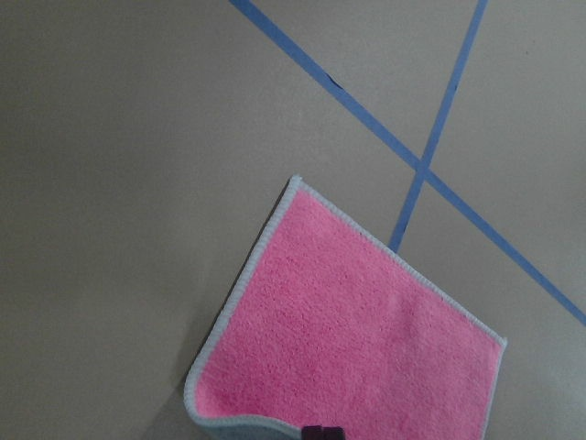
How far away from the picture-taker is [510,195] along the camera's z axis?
38.2 centimetres

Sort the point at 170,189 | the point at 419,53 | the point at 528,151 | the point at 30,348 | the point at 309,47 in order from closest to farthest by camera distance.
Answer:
1. the point at 30,348
2. the point at 170,189
3. the point at 309,47
4. the point at 419,53
5. the point at 528,151

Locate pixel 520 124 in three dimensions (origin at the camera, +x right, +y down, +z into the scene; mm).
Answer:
(212, -91, 396)

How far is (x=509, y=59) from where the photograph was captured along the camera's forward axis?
39.2 centimetres

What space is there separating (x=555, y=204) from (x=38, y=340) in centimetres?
44.5

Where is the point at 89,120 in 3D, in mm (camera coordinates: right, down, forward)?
(-99, -49, 206)

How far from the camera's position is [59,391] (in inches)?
7.61

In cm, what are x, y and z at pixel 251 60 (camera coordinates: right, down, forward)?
(-2.5, -9.6, 25.3)

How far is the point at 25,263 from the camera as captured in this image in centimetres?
19.0

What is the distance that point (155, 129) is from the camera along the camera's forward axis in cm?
22.2

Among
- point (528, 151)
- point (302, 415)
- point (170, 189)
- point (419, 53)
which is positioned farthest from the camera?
point (528, 151)

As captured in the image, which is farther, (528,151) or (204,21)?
(528,151)

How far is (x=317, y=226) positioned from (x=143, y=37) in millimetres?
143

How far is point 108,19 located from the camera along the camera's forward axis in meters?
0.213

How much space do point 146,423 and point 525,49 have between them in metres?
0.443

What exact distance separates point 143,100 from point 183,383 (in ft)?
0.487

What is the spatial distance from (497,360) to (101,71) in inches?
14.22

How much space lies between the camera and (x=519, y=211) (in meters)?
0.388

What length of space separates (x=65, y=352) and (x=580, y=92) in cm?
53.5

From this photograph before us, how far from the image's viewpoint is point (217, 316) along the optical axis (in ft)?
0.764

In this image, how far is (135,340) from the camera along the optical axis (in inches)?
8.31

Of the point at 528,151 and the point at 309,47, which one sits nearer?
the point at 309,47

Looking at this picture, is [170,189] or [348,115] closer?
[170,189]
